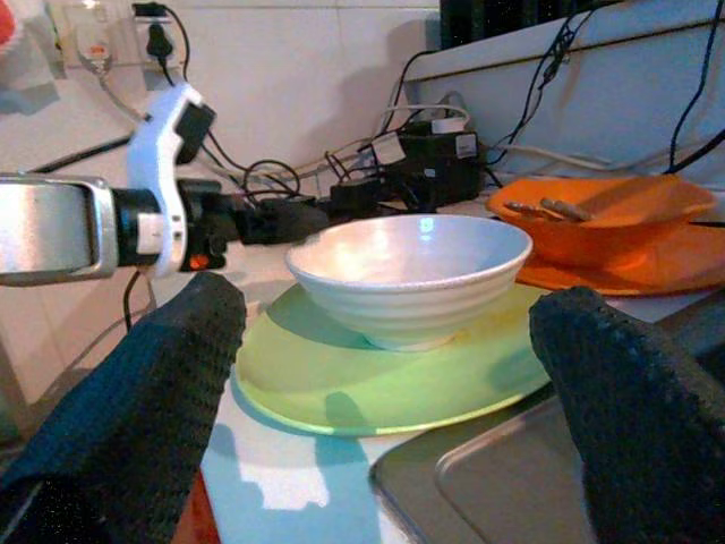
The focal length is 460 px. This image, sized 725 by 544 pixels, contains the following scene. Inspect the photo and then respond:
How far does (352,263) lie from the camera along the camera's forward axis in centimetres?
35.3

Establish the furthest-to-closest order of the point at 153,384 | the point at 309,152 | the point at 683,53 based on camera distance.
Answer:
the point at 309,152
the point at 683,53
the point at 153,384

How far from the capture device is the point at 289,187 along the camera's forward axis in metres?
0.79

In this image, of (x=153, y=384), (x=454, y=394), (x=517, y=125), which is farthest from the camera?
(x=517, y=125)

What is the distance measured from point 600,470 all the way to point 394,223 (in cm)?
29.8

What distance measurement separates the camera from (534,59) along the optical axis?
605 mm

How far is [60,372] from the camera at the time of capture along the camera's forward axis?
2.544ft

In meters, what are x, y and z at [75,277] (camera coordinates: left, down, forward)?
(0.151, 0.007, 0.235)

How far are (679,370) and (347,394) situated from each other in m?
0.21

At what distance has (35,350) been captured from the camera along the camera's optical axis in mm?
751

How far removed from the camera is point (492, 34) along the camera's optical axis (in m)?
0.72

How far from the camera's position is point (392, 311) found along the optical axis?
0.796ft

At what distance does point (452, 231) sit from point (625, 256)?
0.500 ft

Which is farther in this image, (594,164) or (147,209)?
(594,164)

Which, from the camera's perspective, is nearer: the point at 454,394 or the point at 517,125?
the point at 454,394

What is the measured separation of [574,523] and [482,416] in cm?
6.4

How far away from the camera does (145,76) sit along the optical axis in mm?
668

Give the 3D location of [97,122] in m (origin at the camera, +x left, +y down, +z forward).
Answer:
(0.390, -0.208, 0.662)

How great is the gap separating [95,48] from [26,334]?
47.1 cm

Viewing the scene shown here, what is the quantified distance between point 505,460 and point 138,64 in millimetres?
702

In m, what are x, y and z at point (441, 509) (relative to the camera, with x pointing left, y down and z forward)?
(-0.032, 0.100, 0.183)

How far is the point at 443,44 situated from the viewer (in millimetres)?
822

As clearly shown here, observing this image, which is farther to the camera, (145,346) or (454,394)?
(454,394)
